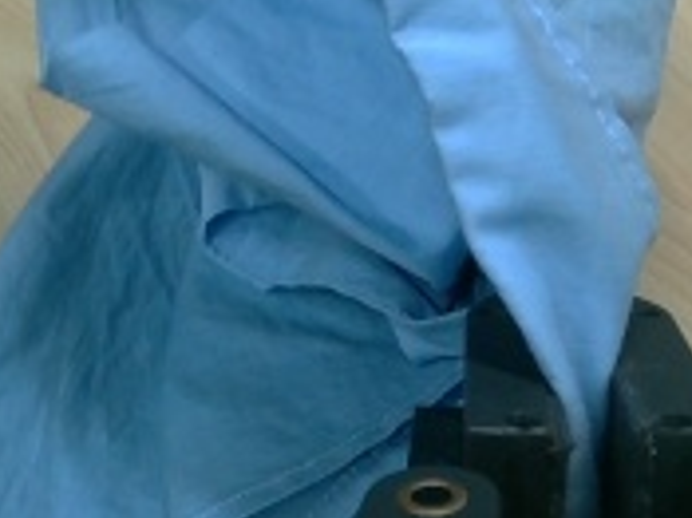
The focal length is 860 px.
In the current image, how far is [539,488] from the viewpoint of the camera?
2.97 inches

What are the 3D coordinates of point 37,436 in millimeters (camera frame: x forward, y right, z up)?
(201, -67, -40)

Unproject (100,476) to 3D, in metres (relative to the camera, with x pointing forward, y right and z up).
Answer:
(0.199, -0.053, -0.049)

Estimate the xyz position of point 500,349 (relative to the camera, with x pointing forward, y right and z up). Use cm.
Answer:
(9.2, 1.7, -1.0)

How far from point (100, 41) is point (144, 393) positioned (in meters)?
0.083

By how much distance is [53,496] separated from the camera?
0.197 meters

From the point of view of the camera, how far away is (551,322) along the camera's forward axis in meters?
0.088

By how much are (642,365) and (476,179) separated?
0.026 metres

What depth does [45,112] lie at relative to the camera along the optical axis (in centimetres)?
28.3

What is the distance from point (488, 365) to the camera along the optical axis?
0.089m

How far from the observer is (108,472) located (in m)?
0.199

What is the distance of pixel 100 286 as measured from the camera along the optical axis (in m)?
0.215

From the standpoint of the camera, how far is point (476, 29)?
91mm

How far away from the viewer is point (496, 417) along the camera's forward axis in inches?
3.09

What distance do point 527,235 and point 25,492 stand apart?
0.150m

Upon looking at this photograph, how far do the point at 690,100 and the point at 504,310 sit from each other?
229 millimetres
